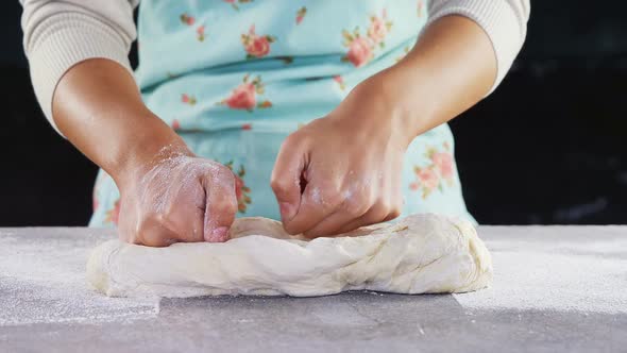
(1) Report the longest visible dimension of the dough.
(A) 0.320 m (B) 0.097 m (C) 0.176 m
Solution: (A)
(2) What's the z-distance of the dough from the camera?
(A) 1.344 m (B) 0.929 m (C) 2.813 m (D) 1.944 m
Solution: (B)
